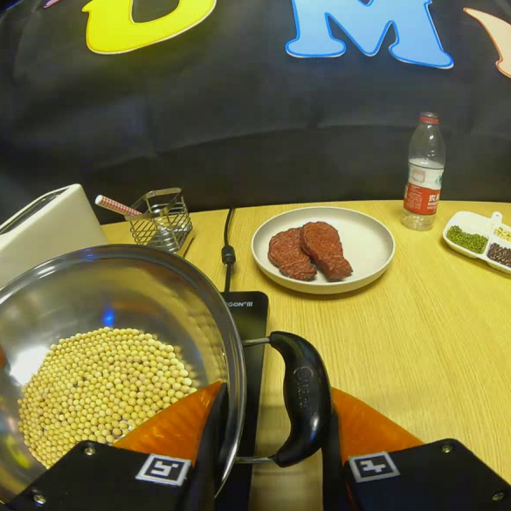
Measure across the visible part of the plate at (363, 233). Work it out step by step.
Real span ≈ 20.1 cm
Edges: (252, 250), (394, 250)
Span in pixels = 394 − 252 = 142 px
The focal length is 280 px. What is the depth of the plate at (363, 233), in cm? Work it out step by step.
Distance = focal length × real span / span in pixels = 280 × 20.1 / 142 = 39.6 cm
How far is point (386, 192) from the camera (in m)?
0.506
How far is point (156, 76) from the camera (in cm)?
37.0
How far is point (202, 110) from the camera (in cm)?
42.2
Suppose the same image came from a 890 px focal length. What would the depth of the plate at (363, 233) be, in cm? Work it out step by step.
Distance = focal length × real span / span in pixels = 890 × 20.1 / 142 = 126.0 cm
